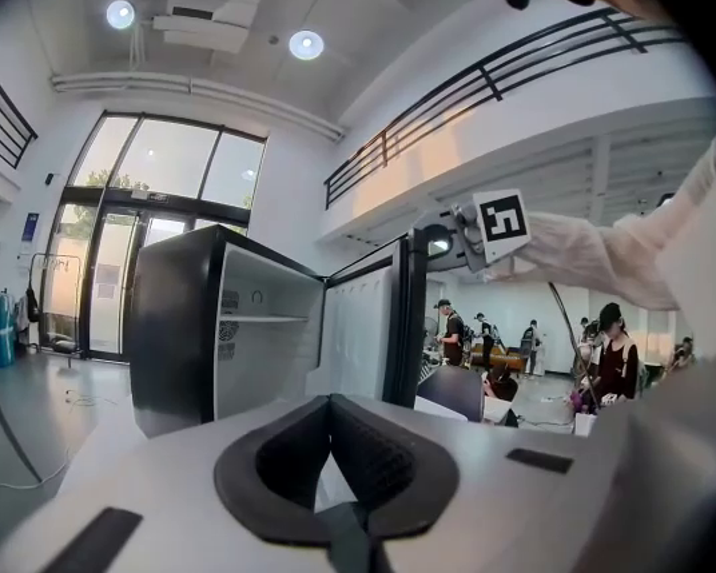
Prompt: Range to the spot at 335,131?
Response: 3.70 m

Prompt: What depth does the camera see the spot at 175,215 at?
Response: 2.36 m

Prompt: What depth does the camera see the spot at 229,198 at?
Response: 2.95 m

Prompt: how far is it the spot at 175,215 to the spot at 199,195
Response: 0.53 m

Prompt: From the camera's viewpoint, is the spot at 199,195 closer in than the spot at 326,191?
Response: Yes

